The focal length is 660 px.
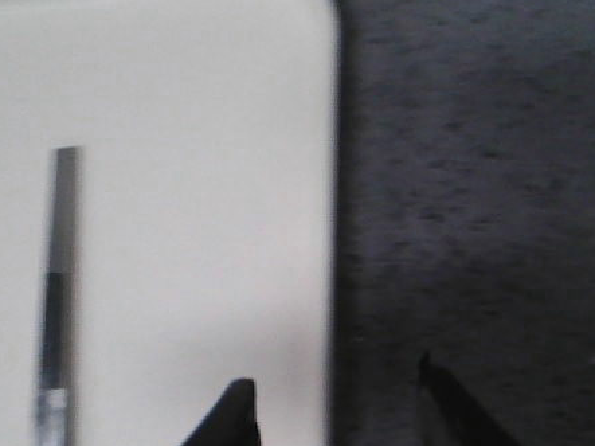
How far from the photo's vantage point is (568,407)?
0.596ft

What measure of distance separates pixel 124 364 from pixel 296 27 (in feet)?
0.39

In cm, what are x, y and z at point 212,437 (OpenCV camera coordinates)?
(-1.2, 2.9, 9.0)

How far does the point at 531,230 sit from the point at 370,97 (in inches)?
2.48

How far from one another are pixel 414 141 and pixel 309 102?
0.112 ft

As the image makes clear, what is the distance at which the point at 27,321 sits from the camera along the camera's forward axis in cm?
21.4

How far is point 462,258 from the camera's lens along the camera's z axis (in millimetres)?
193

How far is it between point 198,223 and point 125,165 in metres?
0.03

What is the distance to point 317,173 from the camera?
0.20 meters

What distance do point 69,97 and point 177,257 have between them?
66 millimetres

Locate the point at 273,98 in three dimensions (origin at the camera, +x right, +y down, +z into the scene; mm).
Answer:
(-8, -39, 210)

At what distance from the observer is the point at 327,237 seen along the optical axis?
188 millimetres

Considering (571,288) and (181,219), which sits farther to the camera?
(181,219)

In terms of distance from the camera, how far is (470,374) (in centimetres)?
18.8

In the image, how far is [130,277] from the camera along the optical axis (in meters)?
0.21

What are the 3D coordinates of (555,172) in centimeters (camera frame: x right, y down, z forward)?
(7.5, -1.5, 19.2)

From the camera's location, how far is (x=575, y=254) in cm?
18.7

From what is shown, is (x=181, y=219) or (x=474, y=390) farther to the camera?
(x=181, y=219)

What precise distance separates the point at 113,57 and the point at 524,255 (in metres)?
0.14

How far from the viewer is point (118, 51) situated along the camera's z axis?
22.2cm
